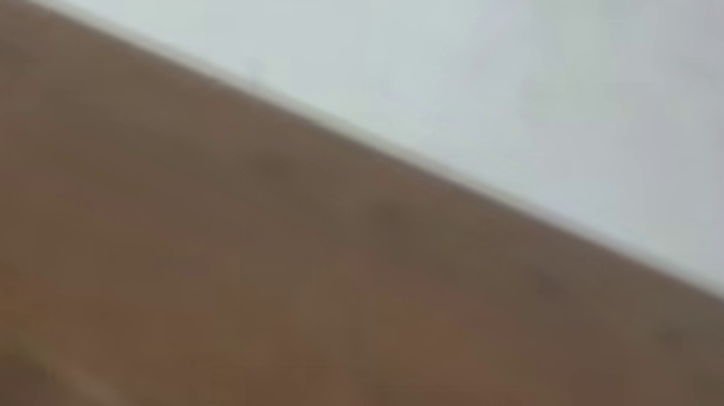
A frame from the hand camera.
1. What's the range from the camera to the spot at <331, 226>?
48.7 cm.
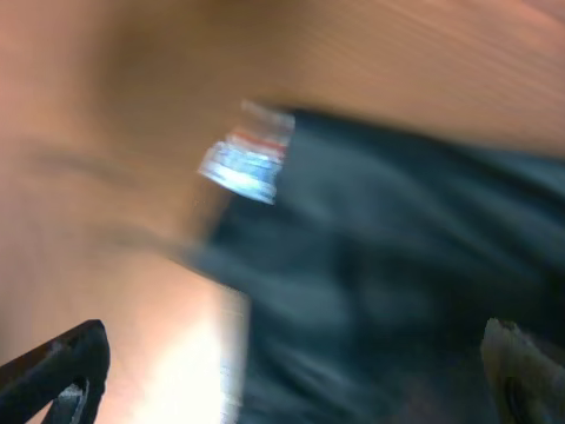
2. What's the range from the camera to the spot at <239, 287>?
19.6 cm.
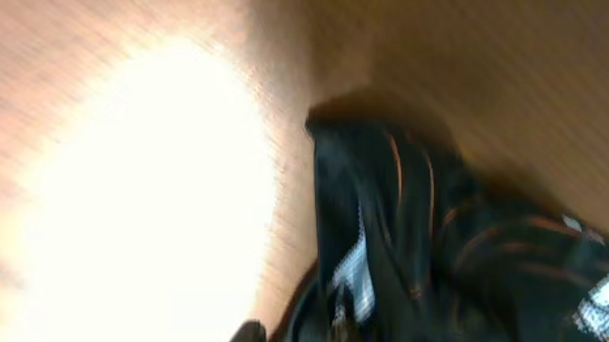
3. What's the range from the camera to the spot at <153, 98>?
14.7 cm.
